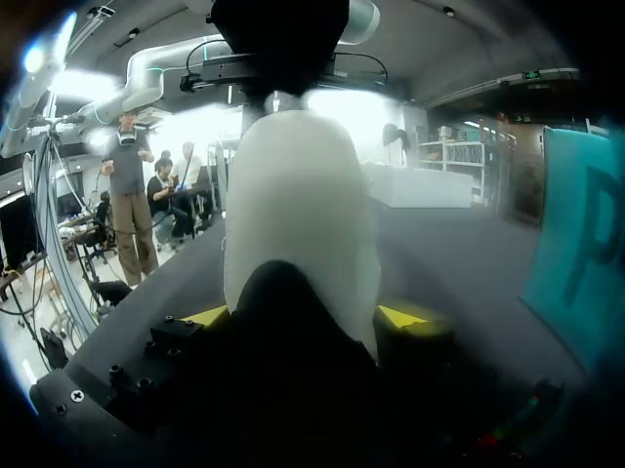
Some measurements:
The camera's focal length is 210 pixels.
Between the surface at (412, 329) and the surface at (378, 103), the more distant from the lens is the surface at (378, 103).
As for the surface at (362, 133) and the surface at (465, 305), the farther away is the surface at (362, 133).
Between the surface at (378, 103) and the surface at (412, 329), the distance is 17.0 feet.
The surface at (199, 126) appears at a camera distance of 11.9 feet.
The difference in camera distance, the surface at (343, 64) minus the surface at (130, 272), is 6.0 feet.
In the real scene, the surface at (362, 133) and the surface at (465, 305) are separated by 15.9 feet, point to point.
